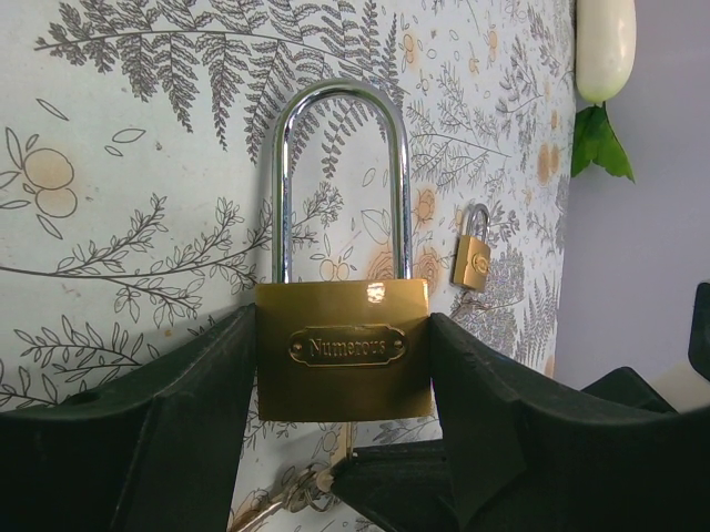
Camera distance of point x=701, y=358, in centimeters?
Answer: about 16.2 cm
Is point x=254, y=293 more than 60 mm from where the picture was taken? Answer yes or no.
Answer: yes
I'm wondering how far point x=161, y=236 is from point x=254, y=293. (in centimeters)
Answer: about 3.3 cm
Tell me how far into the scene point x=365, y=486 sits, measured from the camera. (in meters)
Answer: about 0.158 m
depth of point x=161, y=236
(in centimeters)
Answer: about 12.5 cm
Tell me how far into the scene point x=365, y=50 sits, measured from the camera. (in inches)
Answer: about 7.5 in
